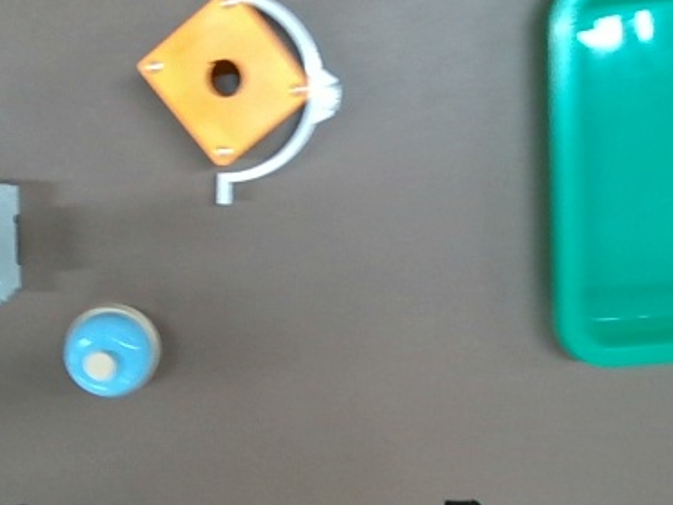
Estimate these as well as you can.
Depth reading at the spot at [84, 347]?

approx. 46.1cm

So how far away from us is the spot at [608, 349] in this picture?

approx. 48.8cm

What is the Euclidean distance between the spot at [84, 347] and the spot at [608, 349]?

approx. 35.4cm

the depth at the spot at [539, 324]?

approx. 51.3cm

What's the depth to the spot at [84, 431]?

approx. 51.1cm

